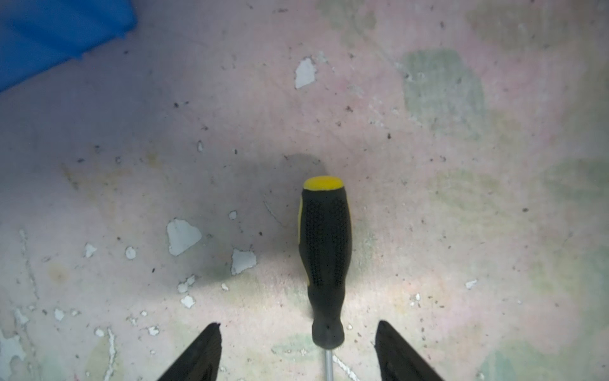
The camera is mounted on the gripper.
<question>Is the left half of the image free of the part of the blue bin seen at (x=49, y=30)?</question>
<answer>No</answer>
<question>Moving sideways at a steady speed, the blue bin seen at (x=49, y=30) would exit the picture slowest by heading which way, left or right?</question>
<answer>Right</answer>
